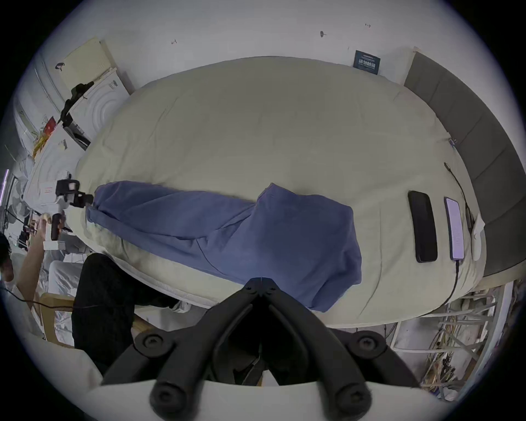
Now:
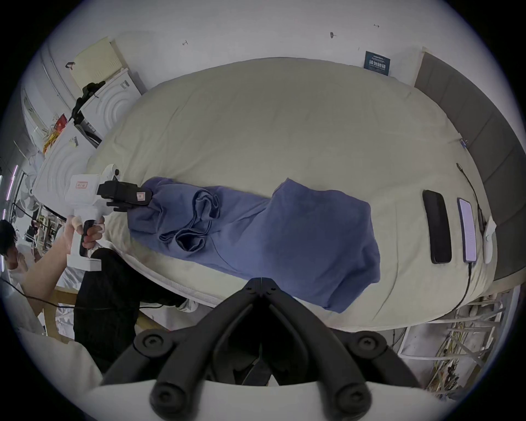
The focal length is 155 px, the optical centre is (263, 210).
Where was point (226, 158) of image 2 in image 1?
[212, 162]
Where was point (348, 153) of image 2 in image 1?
[332, 155]
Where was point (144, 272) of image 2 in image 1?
[137, 275]
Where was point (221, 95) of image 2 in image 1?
[208, 96]
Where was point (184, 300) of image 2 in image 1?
[177, 302]
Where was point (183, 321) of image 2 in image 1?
[178, 322]
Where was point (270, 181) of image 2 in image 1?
[255, 185]
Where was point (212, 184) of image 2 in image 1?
[198, 189]
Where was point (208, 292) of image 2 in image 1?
[200, 294]
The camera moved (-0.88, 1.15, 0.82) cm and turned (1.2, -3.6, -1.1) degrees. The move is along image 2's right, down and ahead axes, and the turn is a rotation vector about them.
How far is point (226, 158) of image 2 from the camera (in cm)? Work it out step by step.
Same point in image 1: (212, 162)
Lens distortion: small
Without the rotation = (212, 162) rotated by (-1.2, 3.6, 1.1) degrees = (224, 166)
Parallax in y = 166 − 158 = 8 px, too small to triangulate
Depth ≈ 29.6 cm
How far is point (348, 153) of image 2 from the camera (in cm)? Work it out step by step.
Same point in image 1: (332, 155)
Lens distortion: too large to triangulate
Depth ≈ 26.3 cm
